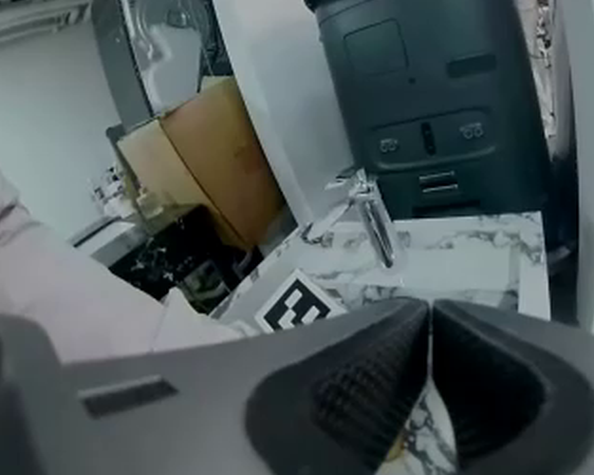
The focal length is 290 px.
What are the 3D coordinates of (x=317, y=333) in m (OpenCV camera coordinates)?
(0.005, 0.028, 0.088)

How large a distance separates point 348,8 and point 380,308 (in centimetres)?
72.2

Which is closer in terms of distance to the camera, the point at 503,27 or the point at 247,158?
the point at 503,27

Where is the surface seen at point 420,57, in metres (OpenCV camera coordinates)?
(0.250, -0.401, 0.517)

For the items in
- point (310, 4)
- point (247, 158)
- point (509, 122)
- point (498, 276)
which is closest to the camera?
point (498, 276)

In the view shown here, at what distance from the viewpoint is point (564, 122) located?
1.947 ft

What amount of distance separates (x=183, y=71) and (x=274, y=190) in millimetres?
960

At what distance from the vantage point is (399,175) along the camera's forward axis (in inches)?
29.07

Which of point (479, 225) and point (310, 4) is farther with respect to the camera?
point (310, 4)

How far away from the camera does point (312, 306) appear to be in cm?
28.1

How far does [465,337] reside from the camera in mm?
82

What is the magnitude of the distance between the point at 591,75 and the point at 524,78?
0.345 m

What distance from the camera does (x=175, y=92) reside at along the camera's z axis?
1.409 metres

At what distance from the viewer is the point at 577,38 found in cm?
19.4

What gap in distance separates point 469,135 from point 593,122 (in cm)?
35.5

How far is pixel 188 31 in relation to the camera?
1.386 metres

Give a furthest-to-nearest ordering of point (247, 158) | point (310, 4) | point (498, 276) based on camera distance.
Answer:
point (247, 158)
point (310, 4)
point (498, 276)

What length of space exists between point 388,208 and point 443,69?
17.23 inches

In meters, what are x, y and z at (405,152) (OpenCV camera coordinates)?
(0.270, -0.215, 0.686)

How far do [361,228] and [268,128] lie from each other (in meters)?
0.476

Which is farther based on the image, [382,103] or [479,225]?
[382,103]

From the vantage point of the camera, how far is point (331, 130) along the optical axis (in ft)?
3.156

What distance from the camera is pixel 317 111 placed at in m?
0.907
